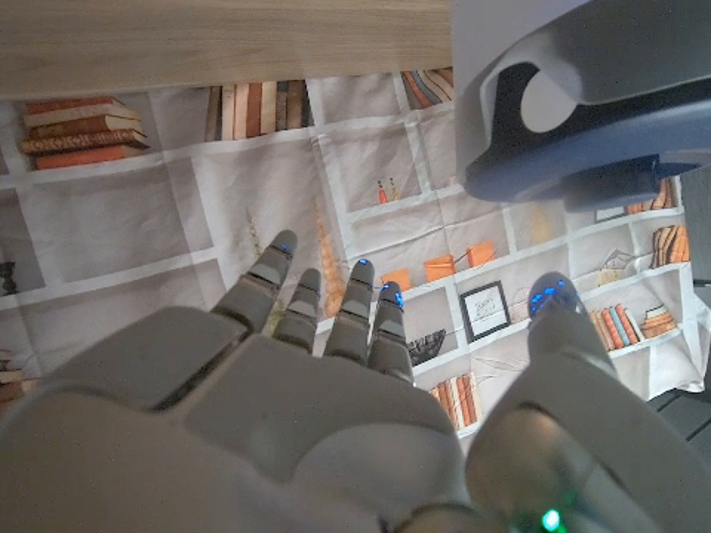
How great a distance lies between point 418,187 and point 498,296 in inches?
10.83

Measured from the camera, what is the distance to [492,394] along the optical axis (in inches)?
26.97

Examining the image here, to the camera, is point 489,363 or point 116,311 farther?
point 489,363

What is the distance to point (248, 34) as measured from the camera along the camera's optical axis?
0.454 metres

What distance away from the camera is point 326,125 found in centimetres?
61.1

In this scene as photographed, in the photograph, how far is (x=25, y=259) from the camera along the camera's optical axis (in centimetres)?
49.3

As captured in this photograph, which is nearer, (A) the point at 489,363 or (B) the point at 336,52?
(B) the point at 336,52

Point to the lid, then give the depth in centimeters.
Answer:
[636, 110], 11.0 centimeters

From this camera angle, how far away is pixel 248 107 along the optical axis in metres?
0.574

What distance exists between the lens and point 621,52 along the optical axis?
11.1 centimetres

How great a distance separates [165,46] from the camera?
1.444 ft

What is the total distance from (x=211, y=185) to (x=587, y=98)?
1.779ft

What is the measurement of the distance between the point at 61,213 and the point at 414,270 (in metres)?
0.559

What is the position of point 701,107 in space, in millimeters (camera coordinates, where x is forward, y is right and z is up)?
(103, 113, 48)

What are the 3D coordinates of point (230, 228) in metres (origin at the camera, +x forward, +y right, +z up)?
(0.564, -0.204, 0.057)

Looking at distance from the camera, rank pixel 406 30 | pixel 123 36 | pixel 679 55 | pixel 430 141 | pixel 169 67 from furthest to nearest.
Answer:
pixel 430 141
pixel 406 30
pixel 169 67
pixel 123 36
pixel 679 55

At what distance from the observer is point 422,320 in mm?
648

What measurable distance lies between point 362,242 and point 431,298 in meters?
0.175
